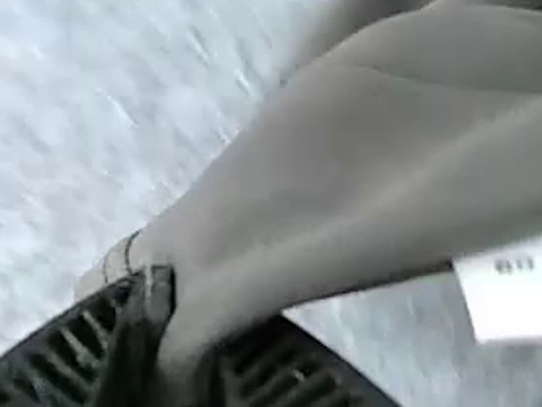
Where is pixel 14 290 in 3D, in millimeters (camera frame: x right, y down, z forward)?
(-95, 32, 326)

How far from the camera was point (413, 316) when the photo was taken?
0.31 metres

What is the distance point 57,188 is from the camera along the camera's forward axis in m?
0.33

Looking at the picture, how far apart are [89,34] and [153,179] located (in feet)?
0.20

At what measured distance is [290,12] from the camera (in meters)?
0.32

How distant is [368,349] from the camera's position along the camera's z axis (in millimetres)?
309

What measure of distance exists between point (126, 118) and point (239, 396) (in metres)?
0.23

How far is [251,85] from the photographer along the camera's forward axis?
317mm

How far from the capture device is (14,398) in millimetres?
102

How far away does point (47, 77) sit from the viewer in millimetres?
328

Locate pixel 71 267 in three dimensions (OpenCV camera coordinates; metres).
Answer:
(-0.073, 0.023, 0.323)

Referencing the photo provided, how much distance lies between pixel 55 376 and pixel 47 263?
8.82 inches

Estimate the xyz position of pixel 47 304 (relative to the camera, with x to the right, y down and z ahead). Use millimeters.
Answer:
(-82, 37, 323)

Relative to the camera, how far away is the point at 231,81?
0.32 m

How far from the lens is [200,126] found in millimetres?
320
